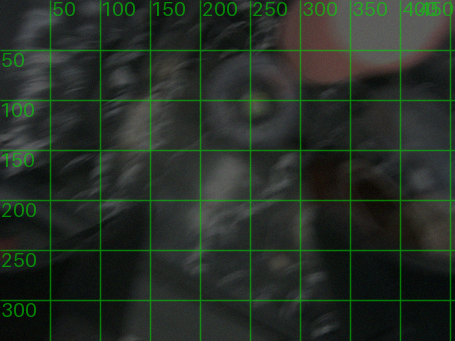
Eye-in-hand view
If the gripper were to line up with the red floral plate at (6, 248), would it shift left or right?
left
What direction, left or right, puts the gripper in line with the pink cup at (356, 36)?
right
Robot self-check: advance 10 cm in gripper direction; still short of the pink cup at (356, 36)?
No
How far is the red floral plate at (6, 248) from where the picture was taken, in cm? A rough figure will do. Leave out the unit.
37
